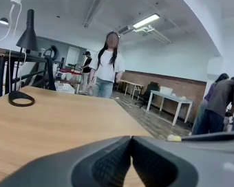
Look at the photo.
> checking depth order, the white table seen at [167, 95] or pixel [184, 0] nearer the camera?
Pixel [184, 0] is in front.
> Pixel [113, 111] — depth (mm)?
Around 726 mm.
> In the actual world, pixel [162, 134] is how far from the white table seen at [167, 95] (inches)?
I'd say 49.7 in.
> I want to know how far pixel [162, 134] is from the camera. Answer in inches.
That's 79.0 in.
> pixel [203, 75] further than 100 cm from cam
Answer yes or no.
Yes
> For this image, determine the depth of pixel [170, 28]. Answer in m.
I'd say 2.961 m.
